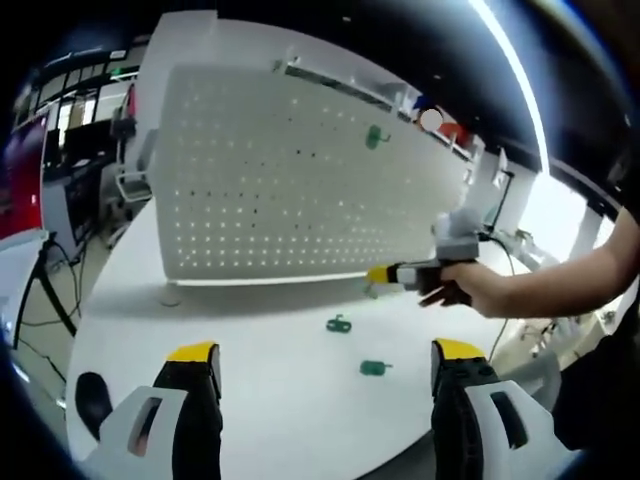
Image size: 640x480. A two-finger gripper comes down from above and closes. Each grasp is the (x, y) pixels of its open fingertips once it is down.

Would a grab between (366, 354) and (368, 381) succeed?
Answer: Yes

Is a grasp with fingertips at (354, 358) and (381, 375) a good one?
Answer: No

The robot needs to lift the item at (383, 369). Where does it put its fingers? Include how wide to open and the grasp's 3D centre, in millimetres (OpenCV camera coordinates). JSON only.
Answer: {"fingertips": [[366, 354], [368, 381]], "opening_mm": 53, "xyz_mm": [70, 195, 293]}

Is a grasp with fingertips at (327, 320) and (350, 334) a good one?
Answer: No

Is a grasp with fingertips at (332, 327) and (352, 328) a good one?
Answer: No

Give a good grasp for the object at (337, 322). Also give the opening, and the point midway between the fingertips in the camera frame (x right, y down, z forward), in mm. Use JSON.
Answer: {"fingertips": [[318, 326], [357, 329]], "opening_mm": 72, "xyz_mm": [26, 147, 355]}

